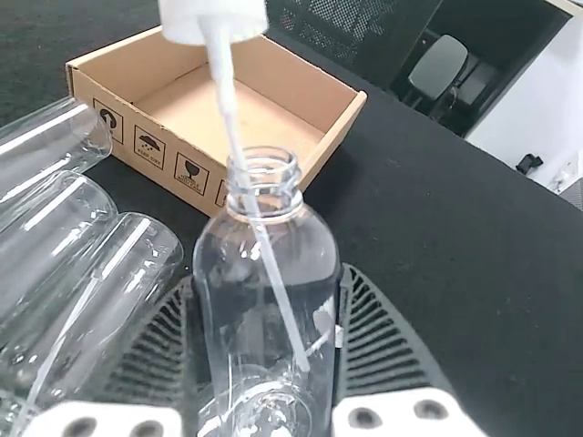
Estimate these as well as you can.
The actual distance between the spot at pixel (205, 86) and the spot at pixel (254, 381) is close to 27.5 centimetres.
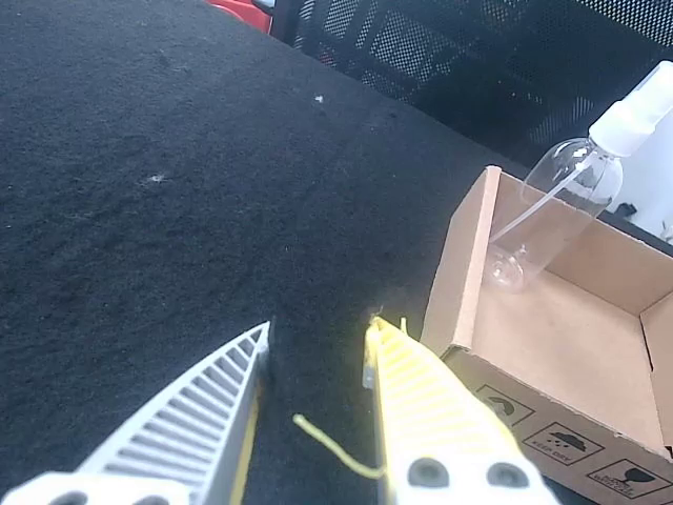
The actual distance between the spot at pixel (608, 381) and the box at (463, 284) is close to 12.6 centimetres.
